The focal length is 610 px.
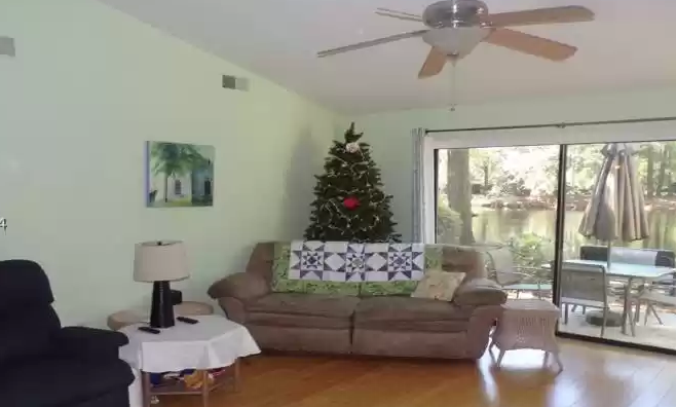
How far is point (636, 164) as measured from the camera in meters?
5.62

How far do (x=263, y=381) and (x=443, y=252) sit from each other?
2073 millimetres

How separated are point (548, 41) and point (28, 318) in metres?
3.34

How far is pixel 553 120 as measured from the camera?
18.7 feet

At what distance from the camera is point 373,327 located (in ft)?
15.9

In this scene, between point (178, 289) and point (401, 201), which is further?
point (401, 201)

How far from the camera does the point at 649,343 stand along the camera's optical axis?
17.9 ft

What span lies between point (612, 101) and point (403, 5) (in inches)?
96.5

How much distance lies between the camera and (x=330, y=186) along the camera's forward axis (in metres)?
6.13

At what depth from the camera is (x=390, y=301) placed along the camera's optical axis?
5.00m

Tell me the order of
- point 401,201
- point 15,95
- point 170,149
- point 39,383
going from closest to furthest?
point 39,383, point 15,95, point 170,149, point 401,201

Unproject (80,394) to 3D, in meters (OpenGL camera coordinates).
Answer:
(-1.41, -1.05, -3.25)

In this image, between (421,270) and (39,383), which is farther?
(421,270)

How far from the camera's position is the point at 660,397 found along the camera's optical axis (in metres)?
4.19

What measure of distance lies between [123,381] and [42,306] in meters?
0.77

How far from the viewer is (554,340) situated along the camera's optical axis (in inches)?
188

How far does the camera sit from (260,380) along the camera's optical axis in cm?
446

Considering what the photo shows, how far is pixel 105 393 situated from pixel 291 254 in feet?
8.10

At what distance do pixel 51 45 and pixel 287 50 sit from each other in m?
1.83

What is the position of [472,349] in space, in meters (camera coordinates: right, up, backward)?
(1.06, -1.16, -4.80)

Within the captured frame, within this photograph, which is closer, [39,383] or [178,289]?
[39,383]

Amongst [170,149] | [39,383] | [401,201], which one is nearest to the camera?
[39,383]

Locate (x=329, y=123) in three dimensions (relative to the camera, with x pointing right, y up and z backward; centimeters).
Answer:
(-10, 90, -690)
